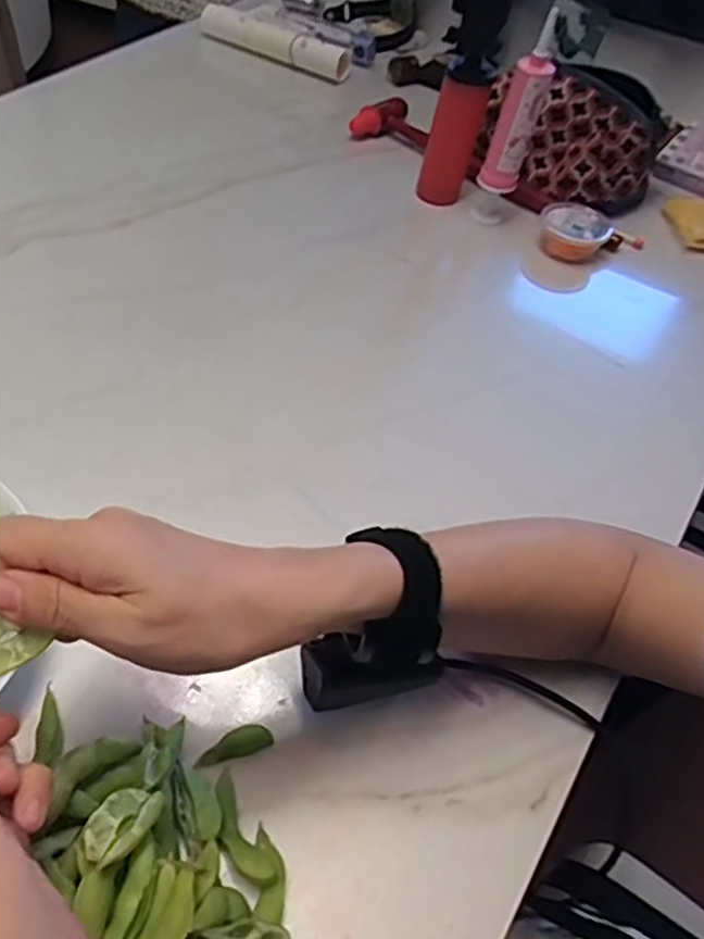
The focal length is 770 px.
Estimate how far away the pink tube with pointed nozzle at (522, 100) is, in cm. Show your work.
Opposite edges: (555, 6), (491, 193)
Actual span ≈ 16.8 cm
Span in pixels = sqrt((555 - 491)^2 + (193 - 6)^2) = 198 px
Depth = focal length * actual span / span in pixels = 770 * 16.8 / 198 = 65.3 cm
